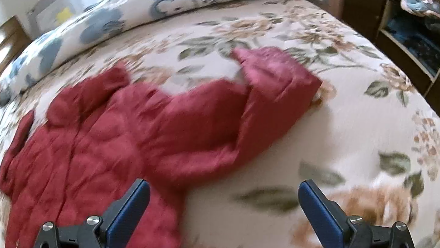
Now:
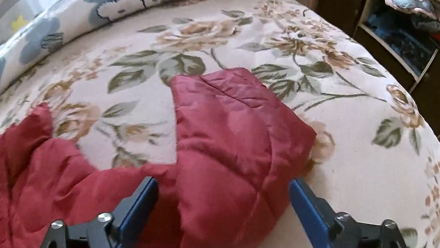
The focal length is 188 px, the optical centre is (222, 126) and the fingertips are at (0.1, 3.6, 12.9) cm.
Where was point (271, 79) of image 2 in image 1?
[295, 56]
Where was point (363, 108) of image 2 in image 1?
[358, 73]
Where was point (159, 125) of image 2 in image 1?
[221, 77]
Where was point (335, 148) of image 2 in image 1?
[336, 94]
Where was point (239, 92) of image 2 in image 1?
[274, 55]
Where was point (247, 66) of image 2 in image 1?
[279, 47]
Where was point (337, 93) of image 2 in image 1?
[339, 64]
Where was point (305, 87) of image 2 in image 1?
[317, 61]
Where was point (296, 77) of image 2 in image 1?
[311, 55]
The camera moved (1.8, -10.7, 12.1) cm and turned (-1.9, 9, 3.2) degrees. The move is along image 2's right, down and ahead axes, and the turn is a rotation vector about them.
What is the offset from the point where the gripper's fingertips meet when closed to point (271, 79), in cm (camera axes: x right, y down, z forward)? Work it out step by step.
Match in image 1: (295, 56)
Lens distortion: too large to triangulate
Depth by eye ~ 27.4 cm
Right of the camera ~ 7.5 cm
Down from the camera ~ -7.3 cm
Offset = (right, down, depth) - fingertips = (7.5, -7.3, 27.4) - (0.1, 3.6, 12.9) = (7.4, -10.9, 14.5) cm
Would closing now pinch that exact spot? no
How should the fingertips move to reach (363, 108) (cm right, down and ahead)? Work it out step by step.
Match in image 1: (358, 73)
Lens distortion: too large to triangulate
Depth by eye ~ 22.1 cm
Right of the camera ~ 20.9 cm
Down from the camera ~ -2.7 cm
Offset = (right, down, depth) - fingertips = (20.9, -2.7, 22.1) - (0.1, 3.6, 12.9) = (20.8, -6.3, 9.2) cm
Would closing now pinch that exact spot? no
